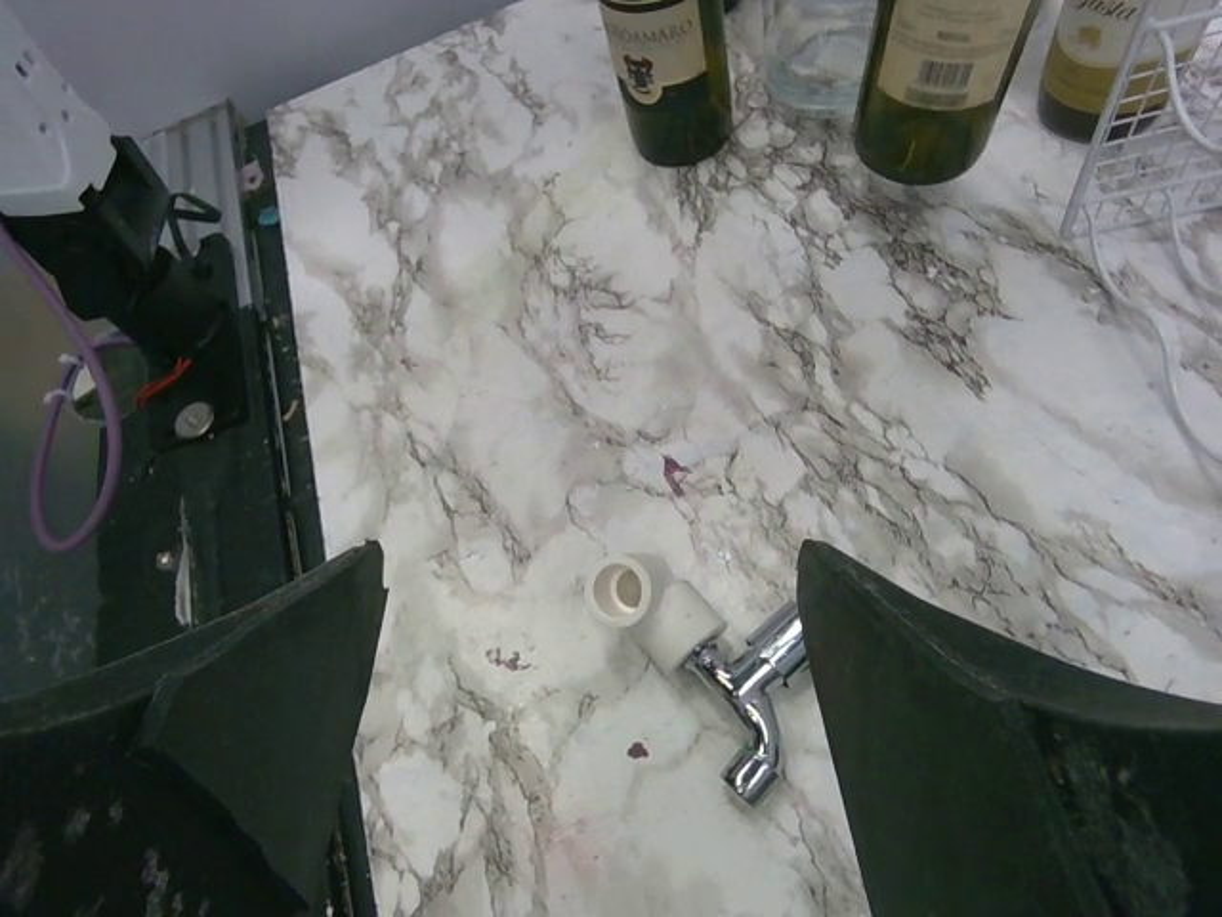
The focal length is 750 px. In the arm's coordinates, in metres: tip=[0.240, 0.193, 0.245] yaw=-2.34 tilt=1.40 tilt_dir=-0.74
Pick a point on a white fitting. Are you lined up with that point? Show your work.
White fitting: pixel (634, 597)
Spot straight below the gripper: (702, 754)
Offset right in the picture ≈ -0.022 m
Offset up in the picture ≈ 0.063 m
Picture right, in the arm's axes = (cos(yaw), sin(yaw)) = (cos(-2.34), sin(-2.34)) = (-0.696, -0.718)
Picture up, in the arm's axes = (-sin(yaw), cos(yaw)) = (0.718, -0.696)
Move = offset right × picture right + offset up × picture up = -0.022 × (-0.696, -0.718) + 0.063 × (0.718, -0.696) = (0.061, -0.028) m
Target = tip + move = (0.240, 0.193) + (0.061, -0.028) = (0.301, 0.165) m
Length of the move = √(0.061² + (-0.028)²) = 0.067 m
Lined up (within 0.02 m)? 0.067 ≥ 0.02, so no
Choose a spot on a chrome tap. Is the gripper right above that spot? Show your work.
Chrome tap: pixel (774, 658)
Spot straight below the gripper: (702, 754)
Offset right in the picture ≈ 0.037 m
Offset up in the picture ≈ 0.035 m
Picture right, in the arm's axes = (cos(yaw), sin(yaw)) = (cos(-2.34), sin(-2.34)) = (-0.696, -0.718)
Picture up, in the arm's axes = (-sin(yaw), cos(yaw)) = (0.718, -0.696)
Move = offset right × picture right + offset up × picture up = 0.037 × (-0.696, -0.718) + 0.035 × (0.718, -0.696) = (-0.001, -0.051) m
Target = tip + move = (0.240, 0.193) + (-0.001, -0.051) = (0.239, 0.142) m
Length of the move = √((-0.001)² + (-0.051)²) = 0.051 m
Lined up (within 0.02 m)? 0.051 ≥ 0.02, so no
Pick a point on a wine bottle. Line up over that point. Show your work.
Wine bottle: pixel (669, 42)
Spot straight below the gripper: (702, 754)
Offset right in the picture ≈ 0.017 m, ignoring height (the point only appears left of the landing spot because of the viewpoint)
Offset up in the picture ≈ 0.387 m
Picture right, in the arm's axes = (cos(yaw), sin(yaw)) = (cos(-2.34), sin(-2.34)) = (-0.696, -0.718)
Picture up, in the arm's axes = (-sin(yaw), cos(yaw)) = (0.718, -0.696)
Move = offset right × picture right + offset up × picture up = 0.017 × (-0.696, -0.718) + 0.387 × (0.718, -0.696) = (0.266, -0.282) m
Target = tip + move = (0.240, 0.193) + (0.266, -0.282) = (0.506, -0.089) m
Length of the move = √(0.266² + (-0.282)²) = 0.388 m
Lined up to begin with (within 0.02 m)? 0.388 ≥ 0.02, so no
